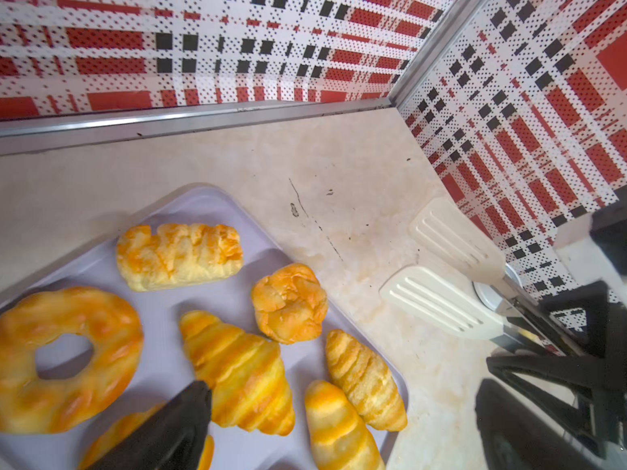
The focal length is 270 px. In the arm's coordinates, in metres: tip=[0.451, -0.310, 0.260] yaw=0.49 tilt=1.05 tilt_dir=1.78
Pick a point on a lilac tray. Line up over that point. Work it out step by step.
Lilac tray: pixel (167, 303)
Going straight down, the gripper lands at: (246, 406)
Offset right in the picture: about -0.087 m
Offset up in the picture: about 0.090 m
Picture right, in the arm's axes = (cos(yaw), sin(yaw)) = (cos(0.49), sin(0.49)) = (0.882, 0.471)
Picture up, in the arm's axes = (-sin(yaw), cos(yaw)) = (-0.471, 0.882)
Move = offset right * picture right + offset up * picture up = -0.087 * (0.882, 0.471) + 0.090 * (-0.471, 0.882) = (-0.119, 0.038) m
Target = tip + move = (0.451, -0.310) + (-0.119, 0.038) = (0.332, -0.272) m
Length of the move = sqrt((-0.119)^2 + 0.038^2) = 0.125 m
Lined up before moving (within 0.02 m)? 0.125 >= 0.02, so no
